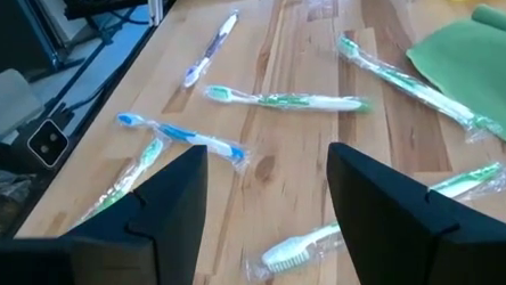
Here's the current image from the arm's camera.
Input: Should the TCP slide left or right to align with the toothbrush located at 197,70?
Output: Left.
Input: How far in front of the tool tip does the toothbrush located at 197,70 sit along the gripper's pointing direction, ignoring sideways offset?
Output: 0.381 m.
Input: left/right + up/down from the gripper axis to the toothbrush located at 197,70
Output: 0.066 m left and 0.091 m down.
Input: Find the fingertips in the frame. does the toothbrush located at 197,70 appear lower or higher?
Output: Higher.
